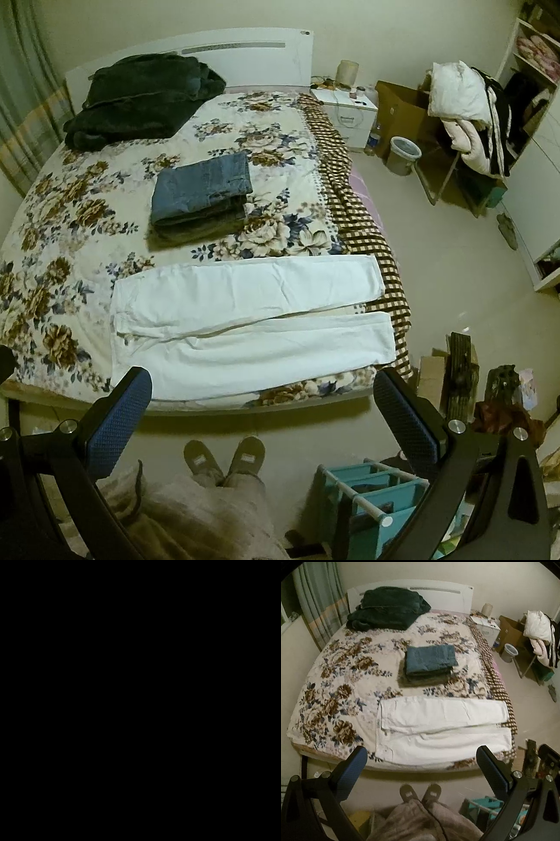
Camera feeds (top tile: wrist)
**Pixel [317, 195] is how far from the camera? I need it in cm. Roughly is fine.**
About 101 cm.

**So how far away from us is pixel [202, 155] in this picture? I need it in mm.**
Maybe 1066 mm.

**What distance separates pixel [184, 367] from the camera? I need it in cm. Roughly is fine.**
Its depth is about 68 cm.

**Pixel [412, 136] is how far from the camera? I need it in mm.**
Pixel [412, 136] sits about 1733 mm away.

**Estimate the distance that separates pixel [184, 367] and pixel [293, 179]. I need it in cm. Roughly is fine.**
approx 80 cm

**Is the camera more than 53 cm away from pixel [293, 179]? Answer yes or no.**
Yes

